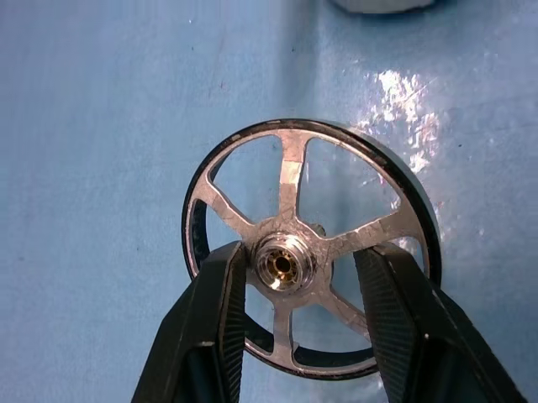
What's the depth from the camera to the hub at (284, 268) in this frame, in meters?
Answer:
~0.100 meters.
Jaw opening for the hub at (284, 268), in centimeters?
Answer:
~1.7 centimeters.
